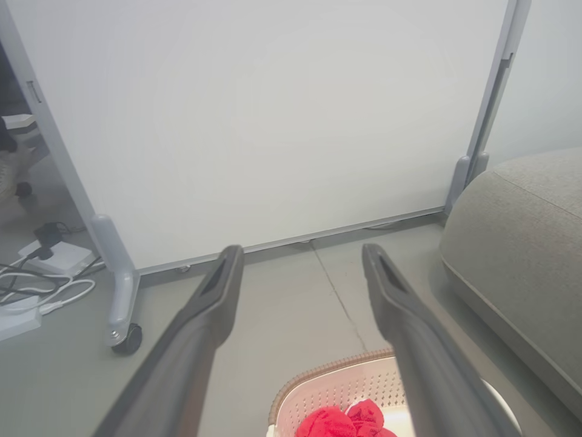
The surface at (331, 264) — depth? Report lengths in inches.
~32.9 in
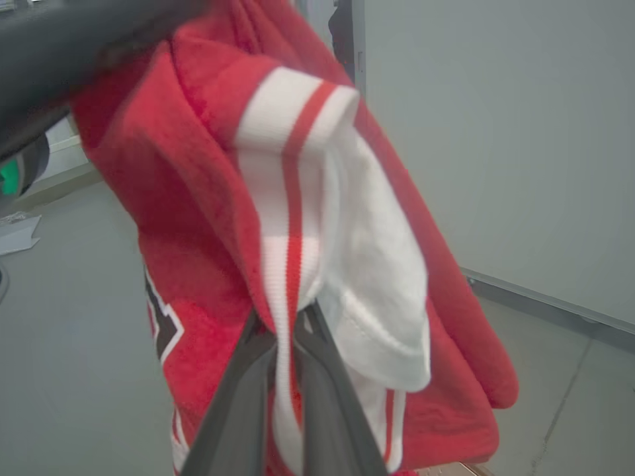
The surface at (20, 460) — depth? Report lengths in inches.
~16.8 in
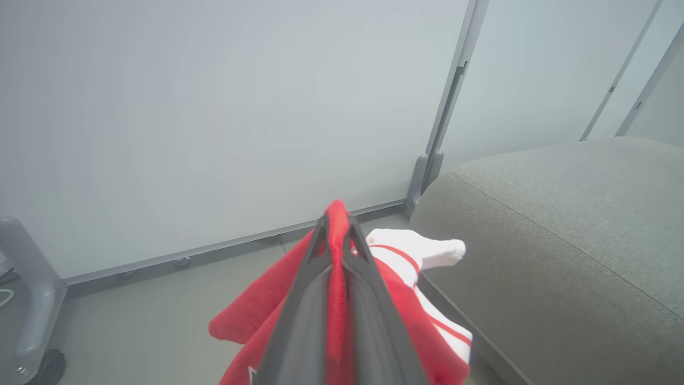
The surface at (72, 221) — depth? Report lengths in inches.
~17.9 in
